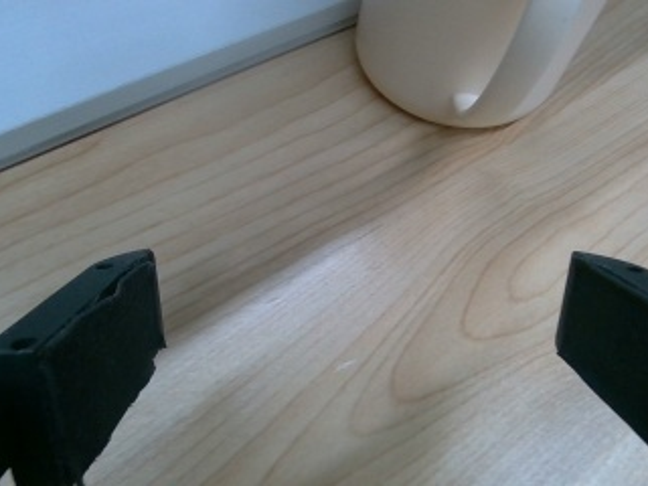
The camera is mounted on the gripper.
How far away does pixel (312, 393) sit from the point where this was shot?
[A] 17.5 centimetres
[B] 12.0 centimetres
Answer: B
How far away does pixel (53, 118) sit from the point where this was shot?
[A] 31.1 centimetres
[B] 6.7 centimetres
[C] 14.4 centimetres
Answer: C
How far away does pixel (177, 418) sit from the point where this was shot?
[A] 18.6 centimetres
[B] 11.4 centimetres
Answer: B
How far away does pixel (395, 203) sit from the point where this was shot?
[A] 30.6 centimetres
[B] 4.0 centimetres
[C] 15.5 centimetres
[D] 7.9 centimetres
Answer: C
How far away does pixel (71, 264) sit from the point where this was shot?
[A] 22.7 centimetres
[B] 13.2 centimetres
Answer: B
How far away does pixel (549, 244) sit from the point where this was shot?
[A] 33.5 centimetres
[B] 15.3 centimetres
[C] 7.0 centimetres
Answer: B
